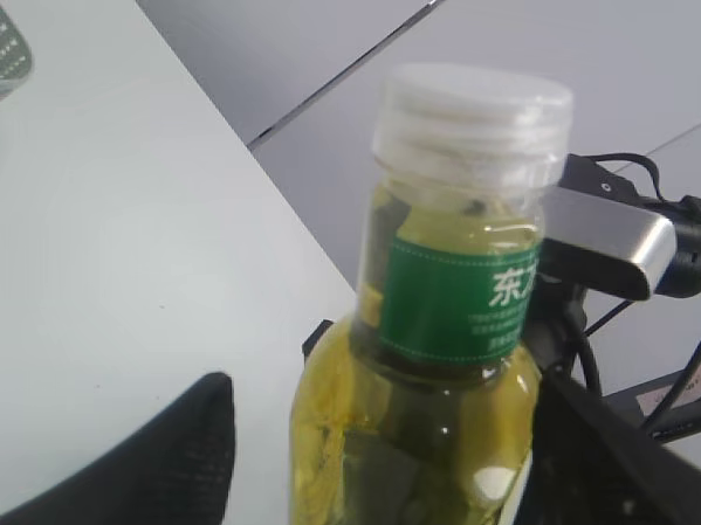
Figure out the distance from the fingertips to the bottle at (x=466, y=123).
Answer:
61 mm from the fingertips.
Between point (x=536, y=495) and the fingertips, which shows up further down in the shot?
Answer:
Point (x=536, y=495) is further down in the shot.
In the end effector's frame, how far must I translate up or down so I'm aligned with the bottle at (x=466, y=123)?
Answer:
It's 58 mm up.
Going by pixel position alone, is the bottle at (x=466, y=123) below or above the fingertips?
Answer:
In the image, the bottle at (x=466, y=123) is above the fingertips.
